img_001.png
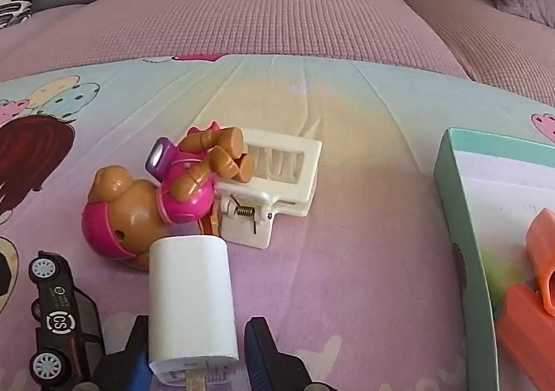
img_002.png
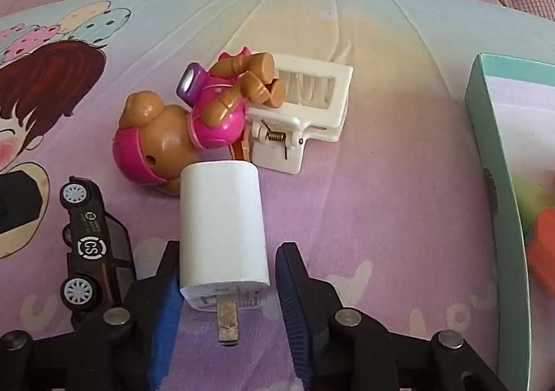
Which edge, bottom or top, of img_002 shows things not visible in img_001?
bottom

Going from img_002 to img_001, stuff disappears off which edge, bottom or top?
bottom

